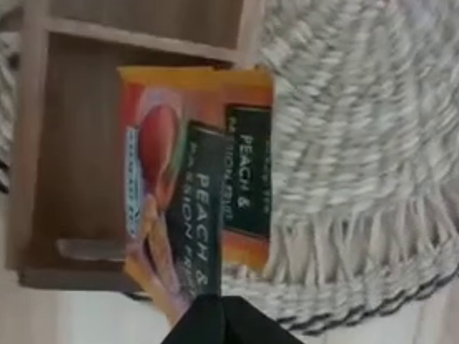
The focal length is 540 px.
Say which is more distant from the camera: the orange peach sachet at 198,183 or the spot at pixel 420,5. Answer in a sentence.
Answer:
I'd go with the spot at pixel 420,5.
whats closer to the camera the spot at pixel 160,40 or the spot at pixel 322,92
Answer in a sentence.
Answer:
Pretty sure it's the spot at pixel 160,40.
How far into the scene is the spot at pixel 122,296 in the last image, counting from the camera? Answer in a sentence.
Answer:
I'd estimate 0.250 m.
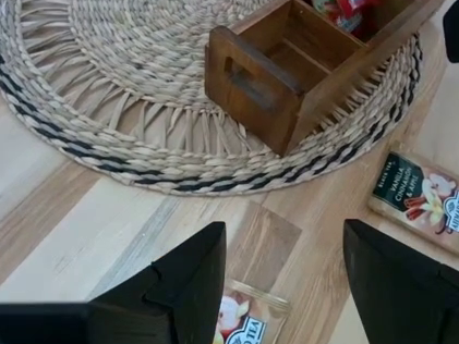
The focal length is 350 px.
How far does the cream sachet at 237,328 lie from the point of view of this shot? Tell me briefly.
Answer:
Estimated at 0.195 m.
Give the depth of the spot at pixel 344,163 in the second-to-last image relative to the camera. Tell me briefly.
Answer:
Approximately 0.277 m.
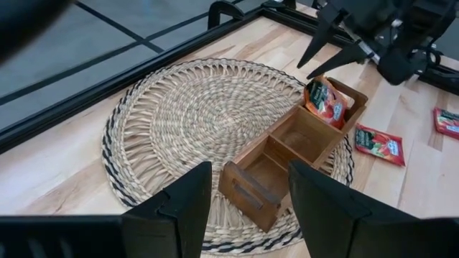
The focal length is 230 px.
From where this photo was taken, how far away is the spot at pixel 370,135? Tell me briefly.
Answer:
Somewhere near 0.385 m.
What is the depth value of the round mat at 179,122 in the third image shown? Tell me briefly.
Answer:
Roughly 0.359 m.
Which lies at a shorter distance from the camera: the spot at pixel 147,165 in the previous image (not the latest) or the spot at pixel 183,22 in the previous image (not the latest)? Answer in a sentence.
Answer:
I'd say the spot at pixel 147,165 in the previous image (not the latest).
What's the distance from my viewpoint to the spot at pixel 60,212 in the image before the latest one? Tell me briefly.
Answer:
0.224 m from the camera.
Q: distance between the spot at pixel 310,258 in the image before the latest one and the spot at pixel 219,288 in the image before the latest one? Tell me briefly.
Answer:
Approximately 0.136 m.
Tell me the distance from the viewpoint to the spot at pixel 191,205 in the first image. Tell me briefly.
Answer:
Roughly 0.126 m from the viewpoint.
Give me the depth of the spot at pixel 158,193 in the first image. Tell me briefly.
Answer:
Around 0.139 m.
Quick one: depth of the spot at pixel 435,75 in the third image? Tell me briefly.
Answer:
0.504 m from the camera.
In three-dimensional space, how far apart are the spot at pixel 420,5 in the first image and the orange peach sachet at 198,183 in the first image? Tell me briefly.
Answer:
About 0.196 m, straight-line.
